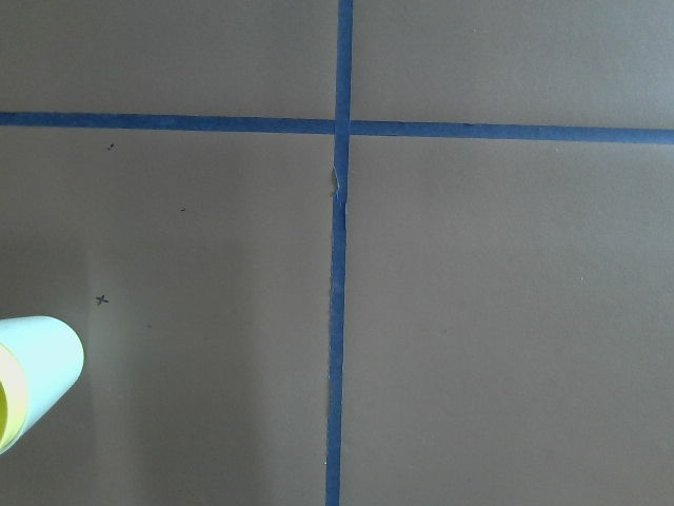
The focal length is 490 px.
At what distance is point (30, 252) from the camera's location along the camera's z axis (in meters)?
0.336

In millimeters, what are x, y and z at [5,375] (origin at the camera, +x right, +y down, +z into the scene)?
(-167, 62, 243)

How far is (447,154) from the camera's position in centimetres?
34.1

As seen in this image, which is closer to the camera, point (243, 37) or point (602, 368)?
point (243, 37)

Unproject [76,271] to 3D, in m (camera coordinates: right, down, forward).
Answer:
(-0.182, 0.014, 0.338)

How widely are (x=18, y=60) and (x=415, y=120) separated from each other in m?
0.273

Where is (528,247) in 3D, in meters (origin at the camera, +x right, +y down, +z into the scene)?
(0.135, -0.003, 0.347)

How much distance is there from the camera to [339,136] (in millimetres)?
337

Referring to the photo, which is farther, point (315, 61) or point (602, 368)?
point (602, 368)

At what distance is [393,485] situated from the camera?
356 millimetres

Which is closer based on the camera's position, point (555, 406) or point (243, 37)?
point (243, 37)

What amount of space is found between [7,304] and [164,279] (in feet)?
0.361

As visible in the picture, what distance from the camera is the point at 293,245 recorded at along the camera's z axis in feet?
1.120

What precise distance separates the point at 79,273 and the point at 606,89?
0.390m

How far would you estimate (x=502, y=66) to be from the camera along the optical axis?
0.337 meters

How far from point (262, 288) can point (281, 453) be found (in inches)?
4.77

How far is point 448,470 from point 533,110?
266mm

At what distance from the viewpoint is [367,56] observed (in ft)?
1.095

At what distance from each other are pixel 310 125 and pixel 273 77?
1.61 inches

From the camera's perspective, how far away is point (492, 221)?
0.345 m

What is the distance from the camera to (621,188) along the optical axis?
0.346 meters
